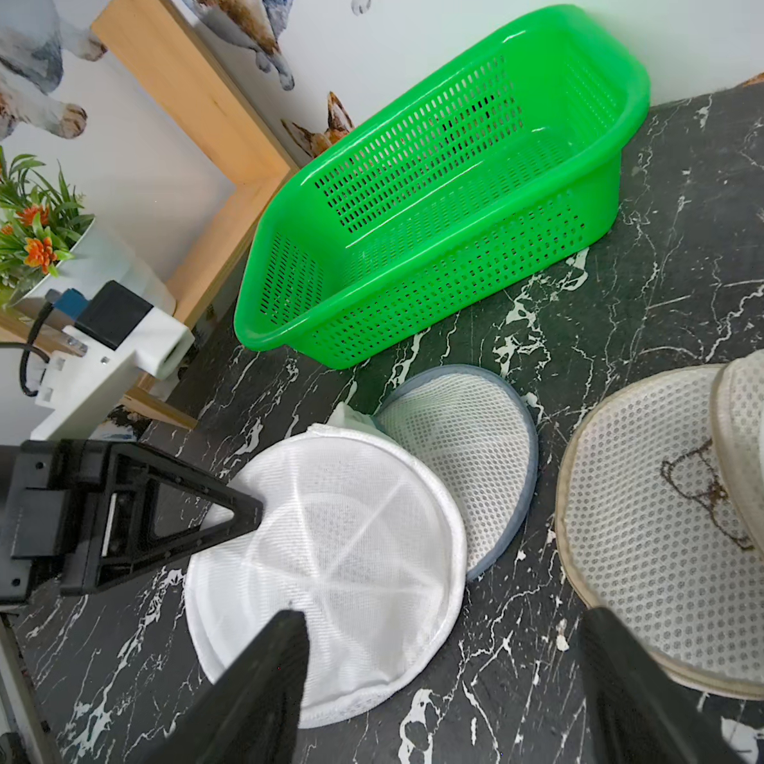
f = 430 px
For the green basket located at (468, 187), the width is 36.3 centimetres.
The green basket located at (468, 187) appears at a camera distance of 50.0 centimetres.
